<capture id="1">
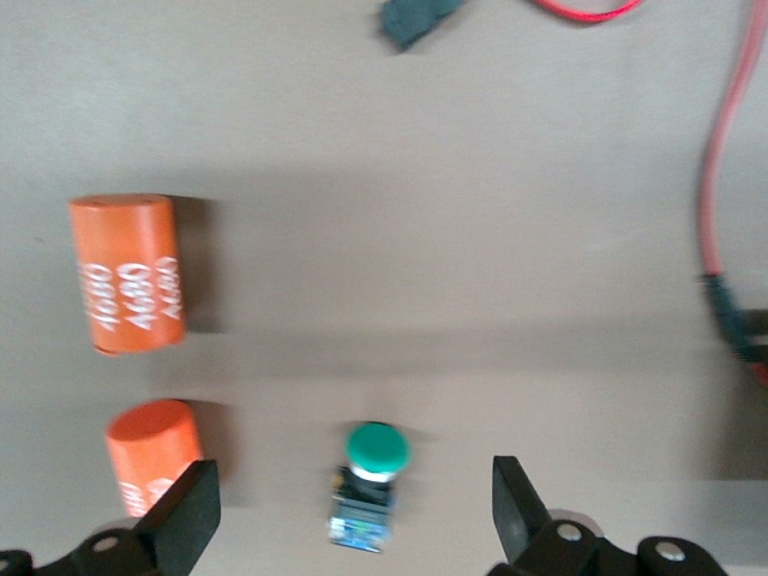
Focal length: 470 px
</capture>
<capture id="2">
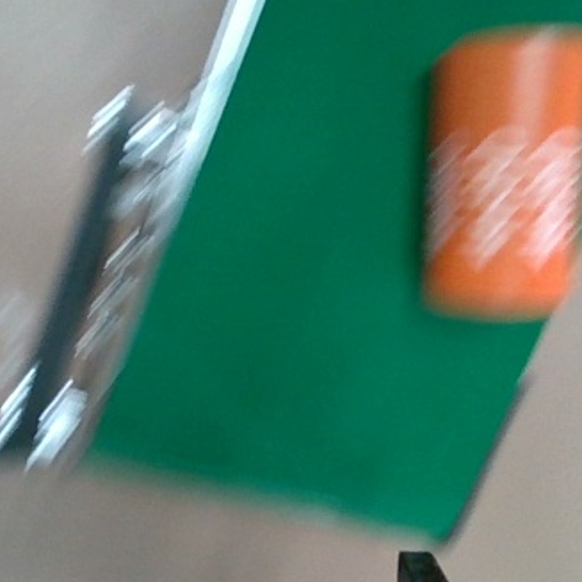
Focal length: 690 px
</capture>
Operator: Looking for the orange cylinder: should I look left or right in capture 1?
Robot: Left.
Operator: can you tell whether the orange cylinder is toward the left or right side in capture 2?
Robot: Right.
